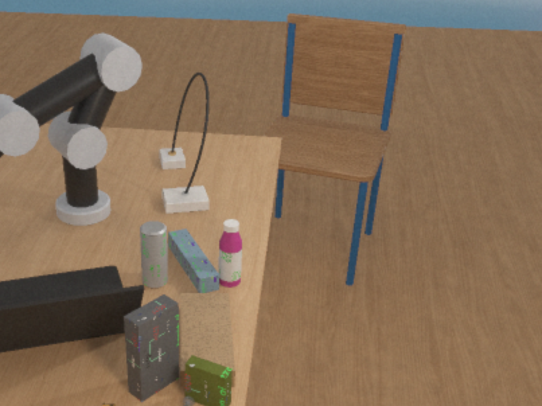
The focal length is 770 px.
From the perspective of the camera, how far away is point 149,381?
1.262 metres

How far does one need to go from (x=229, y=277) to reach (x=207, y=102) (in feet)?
1.437

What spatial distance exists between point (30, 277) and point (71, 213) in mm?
235

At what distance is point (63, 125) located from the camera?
5.492 ft

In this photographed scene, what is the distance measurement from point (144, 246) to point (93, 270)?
14.9 cm

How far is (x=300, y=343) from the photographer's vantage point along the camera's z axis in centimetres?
260.9

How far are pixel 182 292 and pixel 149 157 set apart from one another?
0.616 meters

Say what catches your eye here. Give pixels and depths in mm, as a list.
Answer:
- box (206, 330): 1388 mm
- can (153, 254): 1508 mm
- bottle (230, 254): 1533 mm

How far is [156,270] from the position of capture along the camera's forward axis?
1528mm

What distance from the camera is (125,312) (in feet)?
4.374

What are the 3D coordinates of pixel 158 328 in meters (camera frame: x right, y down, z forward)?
(-0.182, 0.202, 1.227)

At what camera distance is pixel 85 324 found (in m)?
1.336

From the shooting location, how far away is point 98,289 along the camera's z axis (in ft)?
4.979

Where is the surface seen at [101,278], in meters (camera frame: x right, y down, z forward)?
(-0.346, 0.154, 1.550)

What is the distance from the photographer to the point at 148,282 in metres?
1.544
